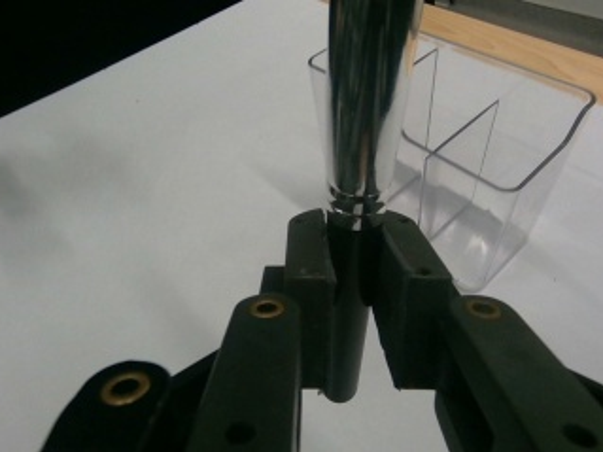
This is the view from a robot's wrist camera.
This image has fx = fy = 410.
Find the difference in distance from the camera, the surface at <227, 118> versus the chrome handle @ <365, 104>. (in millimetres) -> about 299mm
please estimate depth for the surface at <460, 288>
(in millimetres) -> about 234mm
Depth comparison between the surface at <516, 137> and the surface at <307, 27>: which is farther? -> the surface at <307, 27>
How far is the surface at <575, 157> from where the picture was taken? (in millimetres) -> about 284mm
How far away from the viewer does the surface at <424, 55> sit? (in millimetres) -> about 227mm
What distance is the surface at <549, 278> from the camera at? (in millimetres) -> about 232mm
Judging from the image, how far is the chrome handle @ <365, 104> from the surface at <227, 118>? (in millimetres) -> about 319mm
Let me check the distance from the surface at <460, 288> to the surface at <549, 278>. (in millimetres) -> about 51mm
